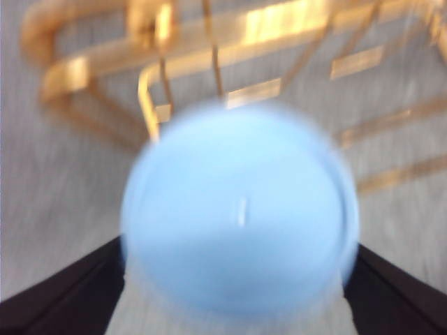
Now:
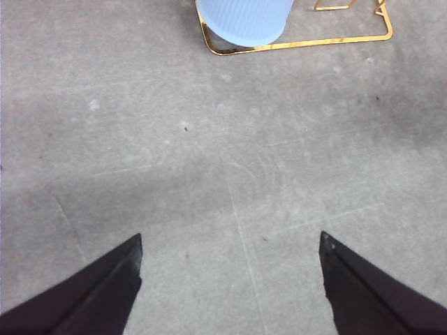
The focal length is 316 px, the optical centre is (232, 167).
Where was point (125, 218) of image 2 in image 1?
out of view
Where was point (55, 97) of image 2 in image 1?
out of view
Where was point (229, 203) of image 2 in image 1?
out of view
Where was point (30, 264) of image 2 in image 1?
out of view
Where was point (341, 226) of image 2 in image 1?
out of view
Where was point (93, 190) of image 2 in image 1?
out of view
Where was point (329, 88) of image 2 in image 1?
hidden
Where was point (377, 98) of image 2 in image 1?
out of view
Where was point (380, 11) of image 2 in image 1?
out of view
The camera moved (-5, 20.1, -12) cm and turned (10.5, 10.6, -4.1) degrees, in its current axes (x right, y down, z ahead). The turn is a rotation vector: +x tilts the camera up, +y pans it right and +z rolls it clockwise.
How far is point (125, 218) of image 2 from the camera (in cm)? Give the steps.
Same point in image 1: out of view, so can't triangulate
Depth by eye ≈ 25.9 cm
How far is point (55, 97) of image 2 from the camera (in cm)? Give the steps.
Same point in image 1: out of view, so can't triangulate
Depth by eye ≈ 27.1 cm
